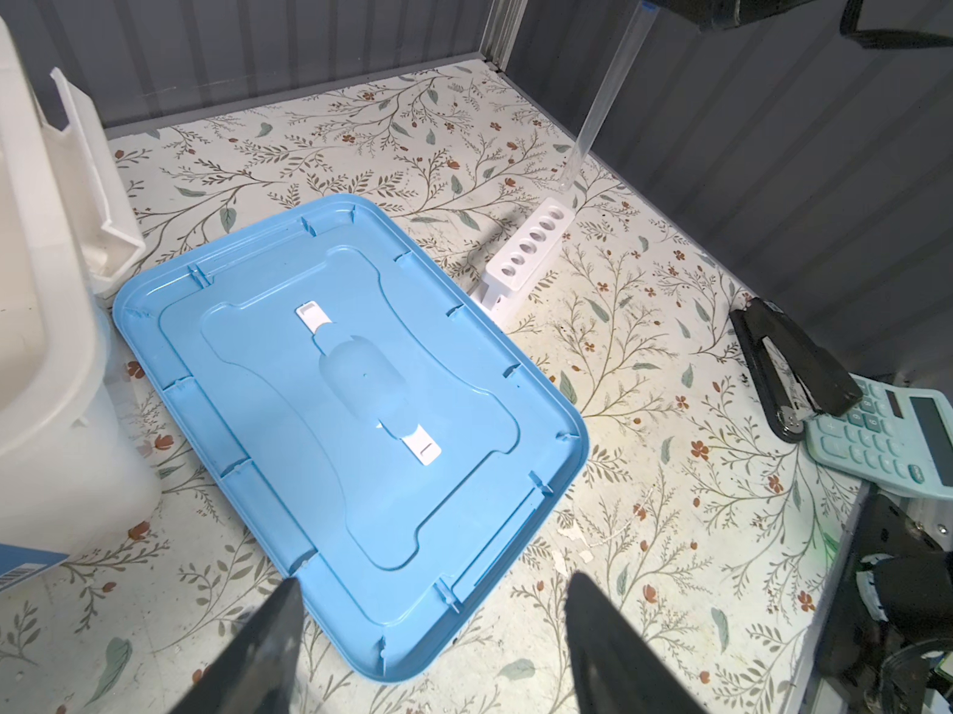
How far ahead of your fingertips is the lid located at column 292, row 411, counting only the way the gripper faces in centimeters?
19.8 cm

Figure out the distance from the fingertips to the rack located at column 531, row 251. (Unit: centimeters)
35.4 cm

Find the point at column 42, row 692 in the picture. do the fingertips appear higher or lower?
higher

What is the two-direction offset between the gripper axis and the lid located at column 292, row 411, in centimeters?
left by 10.2 cm, down by 7.8 cm

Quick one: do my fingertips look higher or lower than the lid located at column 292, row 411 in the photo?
lower

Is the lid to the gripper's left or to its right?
left

